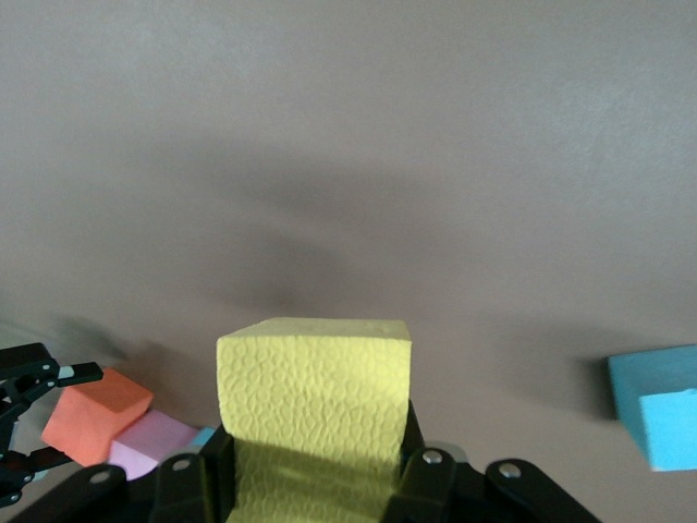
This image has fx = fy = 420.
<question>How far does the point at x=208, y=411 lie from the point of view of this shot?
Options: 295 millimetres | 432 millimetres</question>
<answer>432 millimetres</answer>
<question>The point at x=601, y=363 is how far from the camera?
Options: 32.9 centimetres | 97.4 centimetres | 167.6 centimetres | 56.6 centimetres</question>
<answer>32.9 centimetres</answer>
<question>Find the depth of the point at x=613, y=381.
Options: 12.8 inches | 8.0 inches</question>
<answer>12.8 inches</answer>
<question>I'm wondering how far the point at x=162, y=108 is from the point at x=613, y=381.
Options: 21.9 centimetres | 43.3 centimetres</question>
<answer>43.3 centimetres</answer>
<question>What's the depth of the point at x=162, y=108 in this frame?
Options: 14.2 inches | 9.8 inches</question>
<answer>14.2 inches</answer>
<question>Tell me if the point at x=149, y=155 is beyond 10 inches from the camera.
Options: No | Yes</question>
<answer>Yes</answer>
